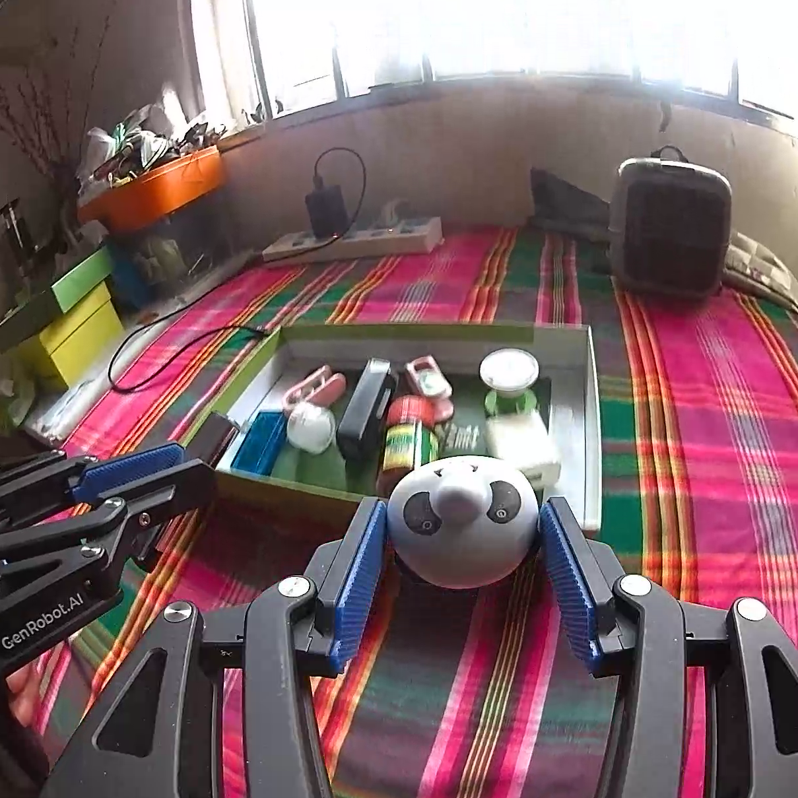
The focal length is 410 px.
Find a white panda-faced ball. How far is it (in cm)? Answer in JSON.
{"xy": [462, 525], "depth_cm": 11.0}
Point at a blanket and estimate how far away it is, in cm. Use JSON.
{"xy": [759, 425], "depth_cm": 22.6}
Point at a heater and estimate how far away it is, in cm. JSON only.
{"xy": [670, 228], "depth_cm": 30.6}
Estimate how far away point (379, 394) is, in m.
0.25
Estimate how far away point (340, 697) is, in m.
0.14
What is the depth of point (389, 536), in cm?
11.5
